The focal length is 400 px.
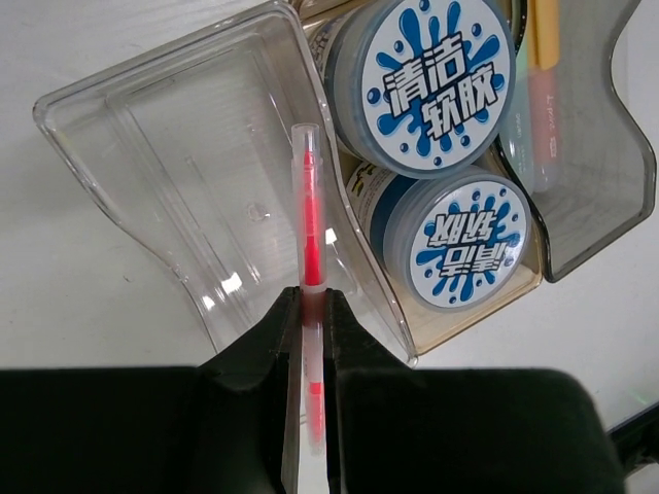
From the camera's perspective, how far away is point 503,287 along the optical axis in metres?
0.202

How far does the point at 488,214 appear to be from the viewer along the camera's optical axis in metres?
0.165

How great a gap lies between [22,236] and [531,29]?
25.9cm

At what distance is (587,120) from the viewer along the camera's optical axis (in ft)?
0.726

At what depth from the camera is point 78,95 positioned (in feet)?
0.535

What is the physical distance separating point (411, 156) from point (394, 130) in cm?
1.2

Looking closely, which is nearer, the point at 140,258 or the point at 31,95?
the point at 31,95

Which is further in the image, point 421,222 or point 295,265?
point 295,265

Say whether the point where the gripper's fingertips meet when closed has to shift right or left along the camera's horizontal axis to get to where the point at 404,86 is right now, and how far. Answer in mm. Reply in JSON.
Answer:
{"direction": "right", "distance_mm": 30}

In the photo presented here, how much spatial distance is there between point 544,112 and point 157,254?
222 millimetres

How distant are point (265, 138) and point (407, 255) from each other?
90mm

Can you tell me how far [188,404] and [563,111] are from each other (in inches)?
10.09

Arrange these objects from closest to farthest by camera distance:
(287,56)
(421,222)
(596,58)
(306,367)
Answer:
(306,367), (421,222), (287,56), (596,58)

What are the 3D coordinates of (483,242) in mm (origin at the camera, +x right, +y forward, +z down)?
(64, 171, -4)

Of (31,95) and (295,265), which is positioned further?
(295,265)

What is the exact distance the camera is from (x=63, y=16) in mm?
152

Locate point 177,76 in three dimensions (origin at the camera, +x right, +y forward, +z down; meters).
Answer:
(-0.067, 0.172, -0.076)

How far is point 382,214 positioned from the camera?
175 mm

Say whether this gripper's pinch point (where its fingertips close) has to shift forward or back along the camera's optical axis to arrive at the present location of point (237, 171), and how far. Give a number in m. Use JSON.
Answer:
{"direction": "forward", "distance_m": 0.046}

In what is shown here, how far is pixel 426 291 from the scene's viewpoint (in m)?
0.171

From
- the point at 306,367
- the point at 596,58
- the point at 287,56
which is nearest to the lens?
the point at 306,367

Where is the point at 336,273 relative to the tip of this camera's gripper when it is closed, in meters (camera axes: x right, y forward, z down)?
(0.008, 0.086, -0.004)

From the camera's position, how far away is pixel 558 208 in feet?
0.795

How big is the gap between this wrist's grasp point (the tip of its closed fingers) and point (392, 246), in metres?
0.039

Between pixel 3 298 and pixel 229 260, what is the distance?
102 millimetres

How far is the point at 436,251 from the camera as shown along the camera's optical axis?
0.164 meters

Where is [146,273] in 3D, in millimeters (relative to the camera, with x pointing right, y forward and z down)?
(-93, 201, 10)
